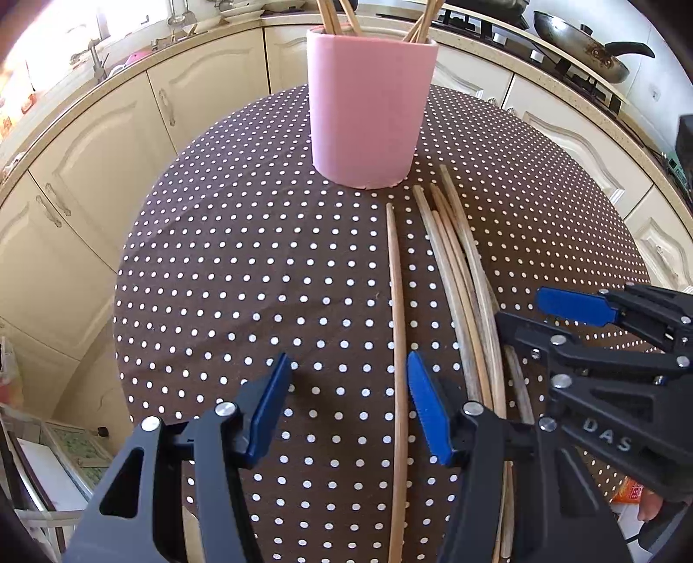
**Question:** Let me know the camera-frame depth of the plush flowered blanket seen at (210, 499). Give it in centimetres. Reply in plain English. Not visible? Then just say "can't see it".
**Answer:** can't see it

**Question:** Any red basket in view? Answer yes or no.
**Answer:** No

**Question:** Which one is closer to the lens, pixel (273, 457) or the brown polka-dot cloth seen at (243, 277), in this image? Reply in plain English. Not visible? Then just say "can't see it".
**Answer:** Pixel (273, 457) is closest.

